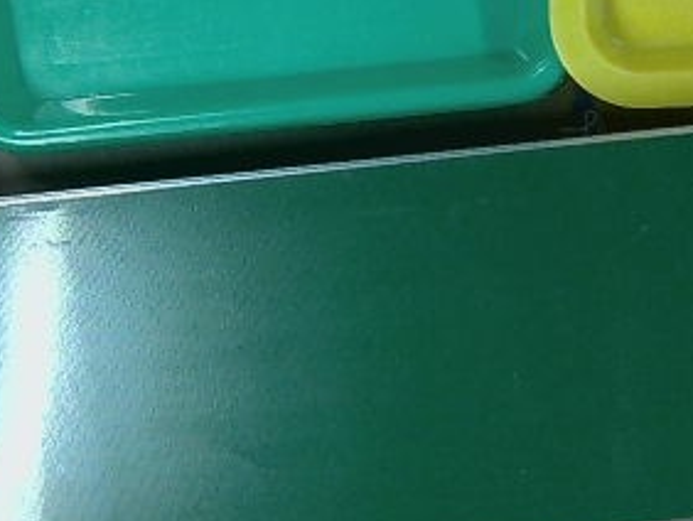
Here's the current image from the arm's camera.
The distance from the camera to point [35, 261] is 43.7 cm.
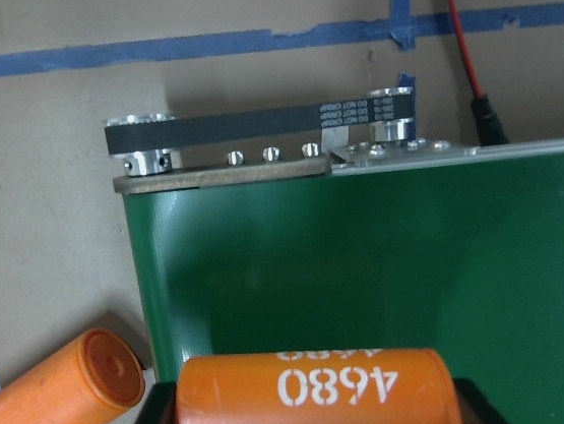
The distance from the camera to point [33, 415] is 22.2 cm.
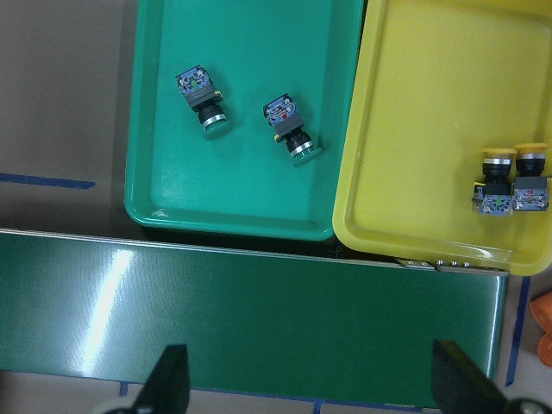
The distance from the camera to point [208, 156] is 48.2 cm.
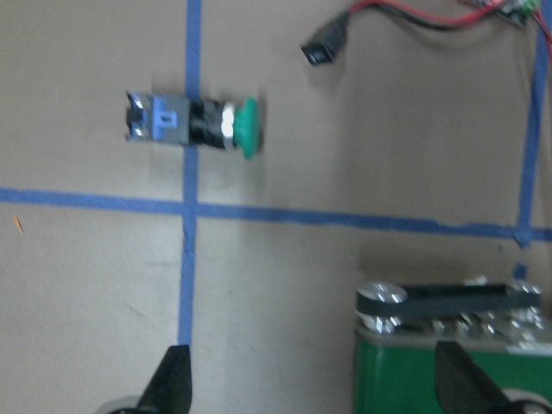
The distance from the camera to point [448, 21] is 27.0 cm.
